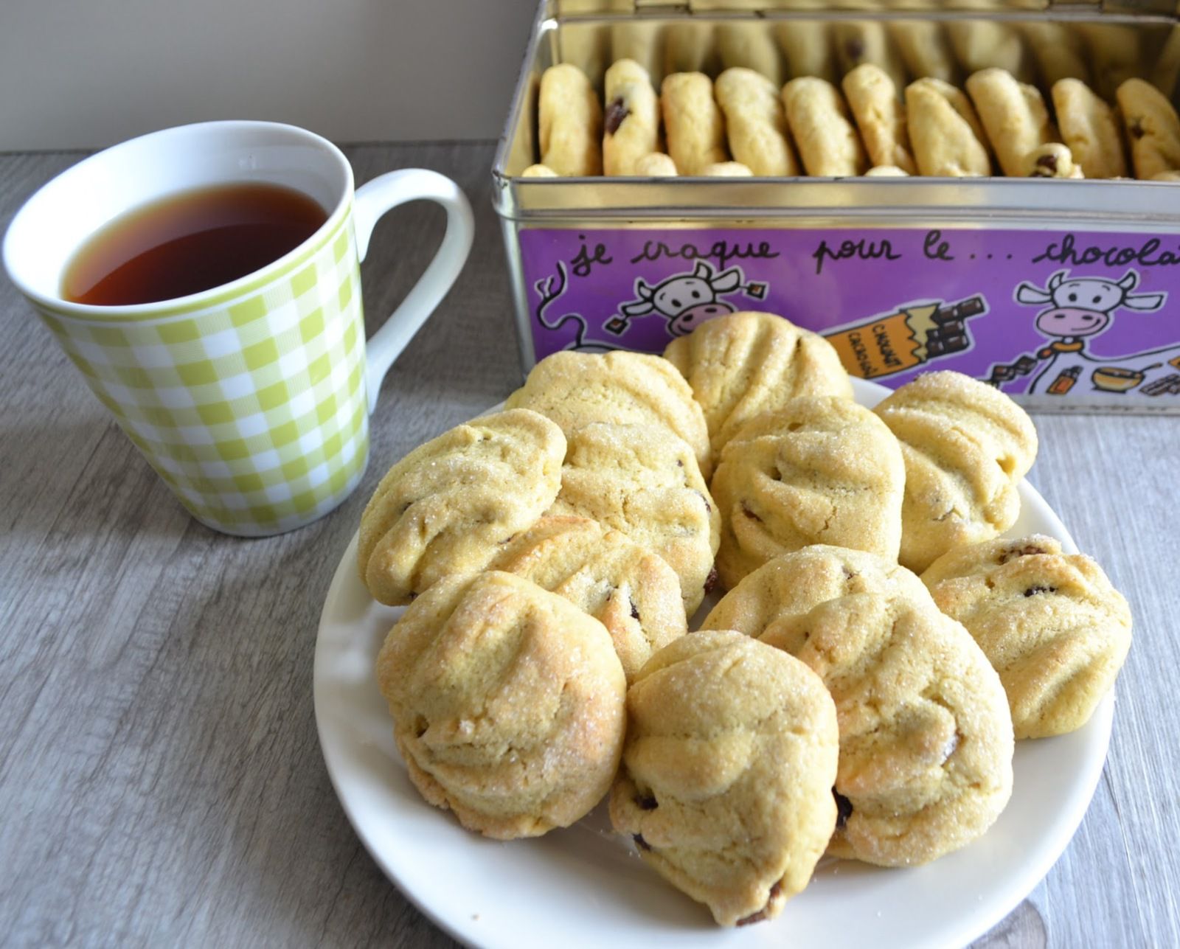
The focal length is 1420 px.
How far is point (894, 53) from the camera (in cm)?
47.6
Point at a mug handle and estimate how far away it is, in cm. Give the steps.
Position in the image: (431, 276)
Opposite edges: (369, 414), (426, 170)
Span in the image = sqrt((426 - 369)**2 + (414 - 170)**2) = 251 px
True span ~ 7.1 cm
Depth = focal length * true span / span in the image = 1420 * 7.1 / 251 = 40.2 cm
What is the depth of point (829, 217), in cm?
38.9
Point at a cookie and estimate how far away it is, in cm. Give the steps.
Position in the image: (729, 773)
Opposite edges: (717, 634), (740, 925)
Span in the image = sqrt((740 - 717)**2 + (925 - 634)**2) = 292 px
True span ~ 5.9 cm
Depth = focal length * true span / span in the image = 1420 * 5.9 / 292 = 28.7 cm
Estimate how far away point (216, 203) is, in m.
0.379
